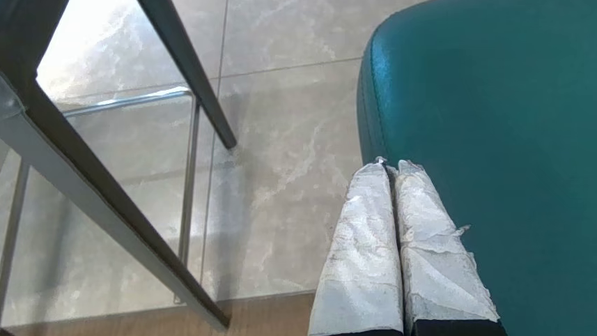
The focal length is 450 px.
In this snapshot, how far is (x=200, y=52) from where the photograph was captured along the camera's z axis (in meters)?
1.263

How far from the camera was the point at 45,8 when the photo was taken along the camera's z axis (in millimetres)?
500

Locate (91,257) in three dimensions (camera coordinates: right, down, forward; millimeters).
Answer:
(-402, 177, 924)

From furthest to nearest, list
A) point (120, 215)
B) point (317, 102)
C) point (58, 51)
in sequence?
point (58, 51) > point (317, 102) > point (120, 215)

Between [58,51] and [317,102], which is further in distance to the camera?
[58,51]

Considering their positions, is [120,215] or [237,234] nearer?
[120,215]

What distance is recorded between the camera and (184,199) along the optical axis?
970 millimetres

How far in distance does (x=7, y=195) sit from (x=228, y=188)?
0.493m

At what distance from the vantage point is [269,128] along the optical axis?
1.060m

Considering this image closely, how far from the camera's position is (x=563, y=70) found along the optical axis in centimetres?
24.6

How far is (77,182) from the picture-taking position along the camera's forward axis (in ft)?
1.647

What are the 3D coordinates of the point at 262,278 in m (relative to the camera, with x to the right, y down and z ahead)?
(-0.064, 0.205, 0.840)

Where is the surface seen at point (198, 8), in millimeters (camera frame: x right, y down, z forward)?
(-281, -456, 1382)

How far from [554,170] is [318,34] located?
1.072 m

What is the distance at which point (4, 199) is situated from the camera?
1048 millimetres

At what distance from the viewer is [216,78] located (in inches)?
46.92

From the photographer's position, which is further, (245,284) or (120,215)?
(245,284)

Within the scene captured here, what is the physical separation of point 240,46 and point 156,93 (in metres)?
0.259

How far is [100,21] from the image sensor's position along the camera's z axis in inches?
55.34

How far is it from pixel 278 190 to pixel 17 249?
53.7 cm

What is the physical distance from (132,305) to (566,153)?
31.81 inches

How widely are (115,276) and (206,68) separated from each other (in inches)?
22.74

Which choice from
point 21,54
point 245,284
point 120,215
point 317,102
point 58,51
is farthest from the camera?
point 58,51
